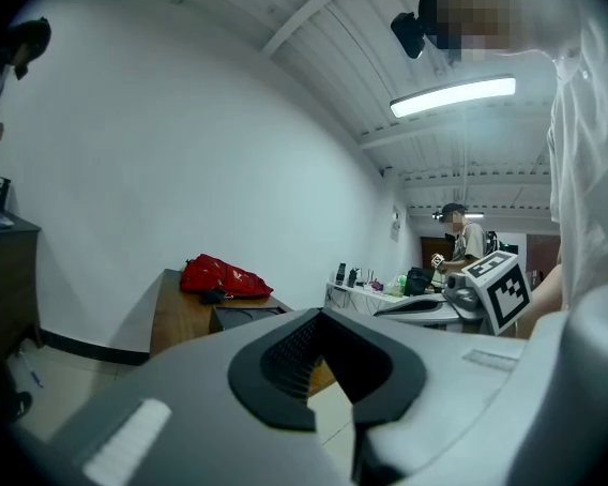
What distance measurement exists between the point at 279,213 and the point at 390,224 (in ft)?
6.441

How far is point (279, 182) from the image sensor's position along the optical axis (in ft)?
4.167

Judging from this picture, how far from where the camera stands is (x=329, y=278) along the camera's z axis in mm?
1810

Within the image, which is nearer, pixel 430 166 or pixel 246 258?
pixel 246 258

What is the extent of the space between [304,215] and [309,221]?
0.278ft

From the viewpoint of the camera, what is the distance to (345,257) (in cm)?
198.4

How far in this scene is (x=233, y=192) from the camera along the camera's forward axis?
104.0 centimetres

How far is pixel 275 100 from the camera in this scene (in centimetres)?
112.1

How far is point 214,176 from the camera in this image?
937mm

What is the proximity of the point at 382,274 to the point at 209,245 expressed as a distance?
2.386 metres

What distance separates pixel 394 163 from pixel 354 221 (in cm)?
152.6

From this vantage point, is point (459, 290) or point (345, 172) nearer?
point (459, 290)

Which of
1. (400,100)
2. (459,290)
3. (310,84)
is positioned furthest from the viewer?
(310,84)

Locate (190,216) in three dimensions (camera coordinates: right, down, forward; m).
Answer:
(-0.700, -0.153, 0.875)

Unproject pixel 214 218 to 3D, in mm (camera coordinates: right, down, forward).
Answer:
(-583, -152, 977)

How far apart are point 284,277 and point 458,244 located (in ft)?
5.136

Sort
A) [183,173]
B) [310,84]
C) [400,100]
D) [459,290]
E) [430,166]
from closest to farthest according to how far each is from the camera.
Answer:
[459,290] < [183,173] < [400,100] < [310,84] < [430,166]

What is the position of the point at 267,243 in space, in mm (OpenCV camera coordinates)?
(-289, 5, 1253)

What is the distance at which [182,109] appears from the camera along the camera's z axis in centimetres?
70.6

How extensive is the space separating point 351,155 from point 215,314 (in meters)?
2.240

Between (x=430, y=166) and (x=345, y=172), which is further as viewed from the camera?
(x=430, y=166)

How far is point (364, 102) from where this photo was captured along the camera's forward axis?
1.450 m

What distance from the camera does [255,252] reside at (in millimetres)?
1196
